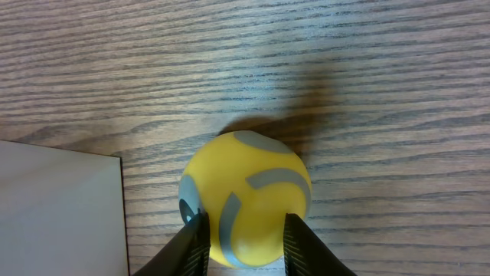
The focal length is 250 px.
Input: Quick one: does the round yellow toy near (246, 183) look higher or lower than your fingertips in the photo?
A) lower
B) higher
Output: B) higher
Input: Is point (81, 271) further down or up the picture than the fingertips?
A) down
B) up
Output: A) down
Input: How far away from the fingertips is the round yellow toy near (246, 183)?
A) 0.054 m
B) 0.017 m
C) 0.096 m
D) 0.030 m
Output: B) 0.017 m
